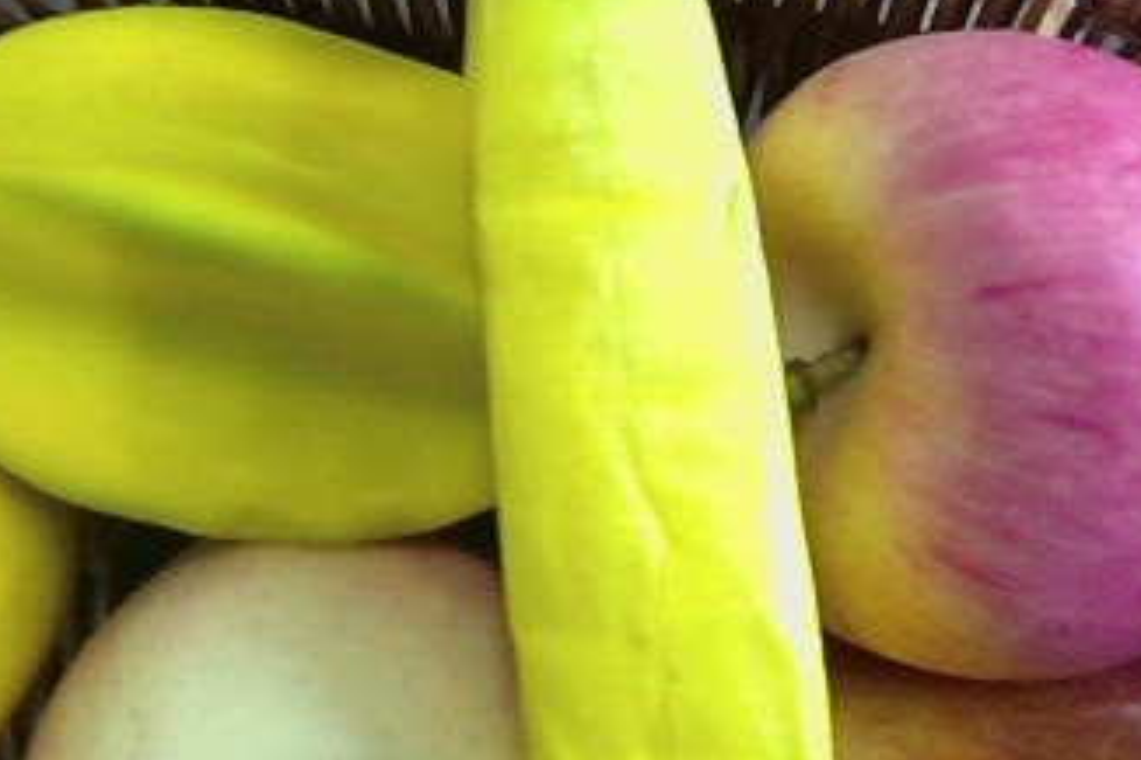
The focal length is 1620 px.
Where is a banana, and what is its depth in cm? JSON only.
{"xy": [645, 481], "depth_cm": 17.3}
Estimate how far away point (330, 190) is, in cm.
21.4
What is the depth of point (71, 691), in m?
0.203
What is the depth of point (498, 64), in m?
0.193
